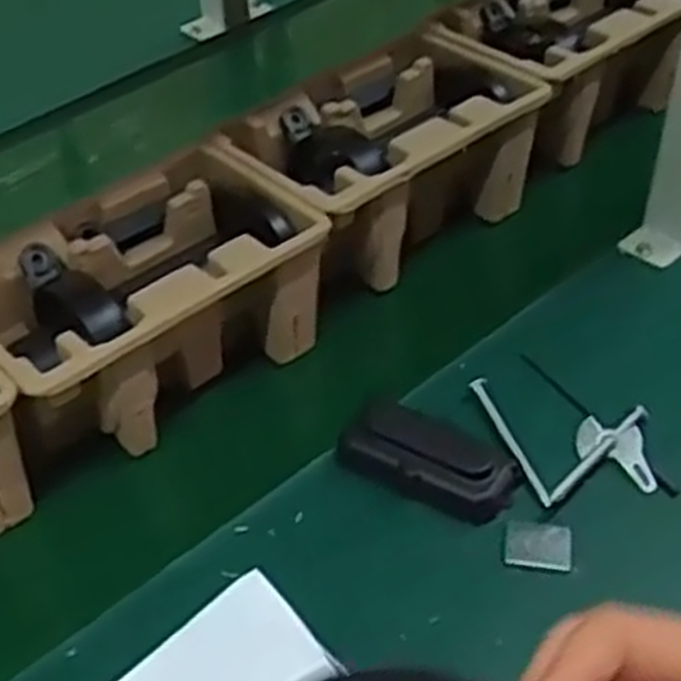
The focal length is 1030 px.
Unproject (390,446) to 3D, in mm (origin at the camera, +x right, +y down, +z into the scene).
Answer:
(31, 67, 646)

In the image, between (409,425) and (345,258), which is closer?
(409,425)

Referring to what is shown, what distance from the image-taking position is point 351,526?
606mm

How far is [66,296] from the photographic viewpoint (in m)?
0.616

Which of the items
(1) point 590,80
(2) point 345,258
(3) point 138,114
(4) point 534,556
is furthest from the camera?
(3) point 138,114

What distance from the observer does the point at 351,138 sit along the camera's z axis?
0.761 metres

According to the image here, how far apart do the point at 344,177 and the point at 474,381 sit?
16.6 centimetres

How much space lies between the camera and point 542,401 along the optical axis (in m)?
0.676

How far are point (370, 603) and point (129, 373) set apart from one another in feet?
0.649

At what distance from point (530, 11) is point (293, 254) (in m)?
0.386

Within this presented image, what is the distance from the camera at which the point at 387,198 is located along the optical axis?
2.373ft

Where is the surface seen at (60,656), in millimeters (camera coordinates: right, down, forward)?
(-153, 173, 547)

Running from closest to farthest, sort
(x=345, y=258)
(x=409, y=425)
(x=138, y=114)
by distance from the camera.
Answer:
(x=409, y=425), (x=345, y=258), (x=138, y=114)

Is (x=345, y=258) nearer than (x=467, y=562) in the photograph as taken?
No

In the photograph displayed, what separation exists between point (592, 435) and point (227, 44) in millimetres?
690

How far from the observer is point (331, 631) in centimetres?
58.1

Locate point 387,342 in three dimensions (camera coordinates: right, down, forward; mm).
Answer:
(36, 2, 784)

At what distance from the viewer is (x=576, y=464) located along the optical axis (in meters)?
0.635

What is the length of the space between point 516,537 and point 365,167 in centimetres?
29.4

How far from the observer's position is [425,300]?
816mm

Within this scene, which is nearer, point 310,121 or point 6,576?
point 6,576

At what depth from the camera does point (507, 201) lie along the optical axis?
2.759ft

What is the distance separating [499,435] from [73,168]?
1.643 meters
